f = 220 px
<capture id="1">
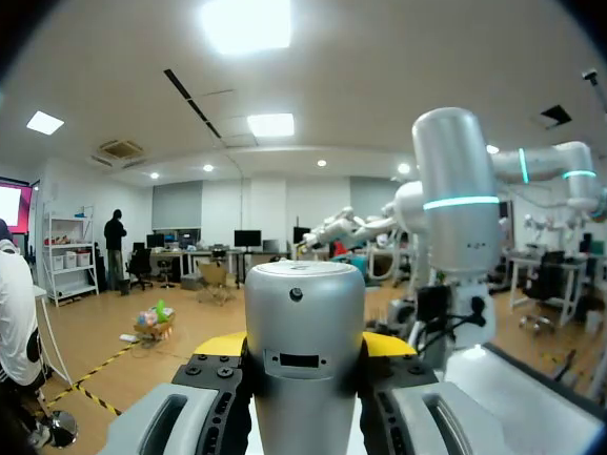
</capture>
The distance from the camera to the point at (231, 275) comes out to 4.0 metres.
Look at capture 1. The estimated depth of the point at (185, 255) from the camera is 4.5 metres.
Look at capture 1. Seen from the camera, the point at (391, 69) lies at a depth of 1.6 metres.
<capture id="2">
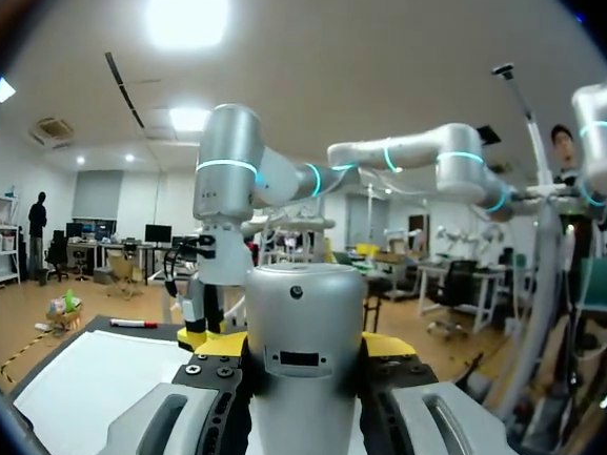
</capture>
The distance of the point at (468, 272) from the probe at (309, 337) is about 2.7 metres.
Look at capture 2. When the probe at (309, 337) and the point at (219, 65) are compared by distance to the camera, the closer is the probe at (309, 337).
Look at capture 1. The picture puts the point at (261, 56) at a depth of 1.5 metres.
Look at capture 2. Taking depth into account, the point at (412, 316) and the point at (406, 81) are 3.0 metres apart.
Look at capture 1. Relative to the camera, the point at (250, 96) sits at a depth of 2.2 metres.
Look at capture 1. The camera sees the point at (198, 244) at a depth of 4.7 metres.
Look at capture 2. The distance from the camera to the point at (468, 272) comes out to 2.0 metres.
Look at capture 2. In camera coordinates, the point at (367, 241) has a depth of 4.9 metres.
